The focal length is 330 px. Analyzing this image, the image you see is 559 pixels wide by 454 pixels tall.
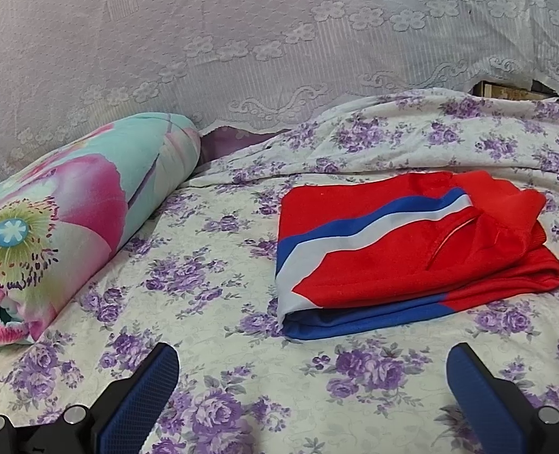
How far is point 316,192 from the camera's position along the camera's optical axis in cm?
33.4

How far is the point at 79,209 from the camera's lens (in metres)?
0.268

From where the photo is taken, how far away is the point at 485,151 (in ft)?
1.075

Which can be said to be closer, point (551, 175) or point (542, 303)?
point (542, 303)

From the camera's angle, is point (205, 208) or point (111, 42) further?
point (111, 42)

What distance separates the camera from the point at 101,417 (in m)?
0.062

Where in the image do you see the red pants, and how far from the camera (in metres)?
(412, 256), 0.222 metres

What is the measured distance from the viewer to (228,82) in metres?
0.504

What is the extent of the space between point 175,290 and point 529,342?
273 mm

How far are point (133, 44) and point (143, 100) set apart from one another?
0.109 metres

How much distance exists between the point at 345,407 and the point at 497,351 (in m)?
0.098

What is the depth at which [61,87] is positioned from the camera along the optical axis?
484 mm

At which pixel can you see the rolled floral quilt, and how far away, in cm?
(50, 232), 23.0 cm

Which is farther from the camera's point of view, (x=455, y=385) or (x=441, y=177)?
(x=441, y=177)

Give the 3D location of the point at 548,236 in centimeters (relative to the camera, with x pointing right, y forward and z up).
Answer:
(25.5, 23.1, -0.2)

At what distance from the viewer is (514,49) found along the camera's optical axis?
355mm

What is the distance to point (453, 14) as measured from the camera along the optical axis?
35.8 centimetres

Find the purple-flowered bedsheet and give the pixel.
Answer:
(230,438)

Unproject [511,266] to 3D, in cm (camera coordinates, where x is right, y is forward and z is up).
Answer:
(17.3, 19.5, -2.6)

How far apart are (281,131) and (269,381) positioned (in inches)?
17.00
